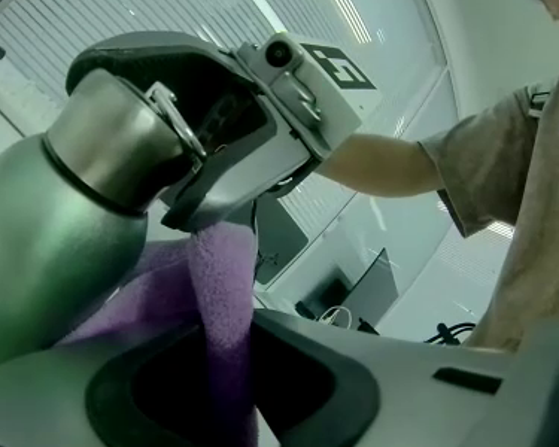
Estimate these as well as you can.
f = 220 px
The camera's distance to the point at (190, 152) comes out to 0.071 m.
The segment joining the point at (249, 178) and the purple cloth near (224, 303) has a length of 0.047 m.
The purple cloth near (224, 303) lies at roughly 0.070 m from the camera.
